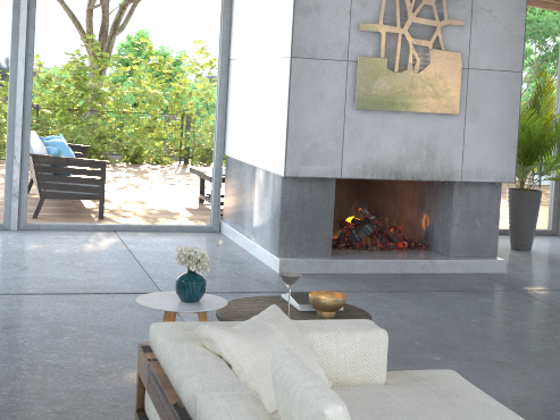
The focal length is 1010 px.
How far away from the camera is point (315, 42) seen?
25.8 ft

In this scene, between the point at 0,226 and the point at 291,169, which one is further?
the point at 0,226

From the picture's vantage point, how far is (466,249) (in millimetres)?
8615

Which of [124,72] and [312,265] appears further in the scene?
[124,72]

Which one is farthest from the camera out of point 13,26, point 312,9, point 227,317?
point 13,26

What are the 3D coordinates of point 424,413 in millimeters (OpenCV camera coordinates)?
(531, 746, 3771)

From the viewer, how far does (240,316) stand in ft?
15.1

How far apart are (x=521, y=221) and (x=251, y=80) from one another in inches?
119

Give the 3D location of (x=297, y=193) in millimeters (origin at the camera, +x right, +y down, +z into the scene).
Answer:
(138, -136, 8131)

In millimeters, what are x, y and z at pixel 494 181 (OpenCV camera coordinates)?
(1808, -245, 8461)

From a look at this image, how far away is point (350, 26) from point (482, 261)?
2.29 metres

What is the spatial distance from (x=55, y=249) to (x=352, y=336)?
494cm

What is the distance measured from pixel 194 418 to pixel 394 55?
17.3 feet

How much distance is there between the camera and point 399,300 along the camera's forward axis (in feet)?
23.9

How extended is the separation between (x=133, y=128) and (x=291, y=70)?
2414 mm

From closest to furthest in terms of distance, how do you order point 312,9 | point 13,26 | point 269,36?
point 312,9, point 269,36, point 13,26

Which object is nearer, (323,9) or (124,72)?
(323,9)

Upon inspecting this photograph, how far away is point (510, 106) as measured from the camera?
27.6ft

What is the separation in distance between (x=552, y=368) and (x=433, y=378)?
5.55 ft

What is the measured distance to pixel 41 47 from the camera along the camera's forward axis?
369 inches

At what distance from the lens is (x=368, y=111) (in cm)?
807

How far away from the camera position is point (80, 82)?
9.51 metres

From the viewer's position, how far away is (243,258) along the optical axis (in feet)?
28.3
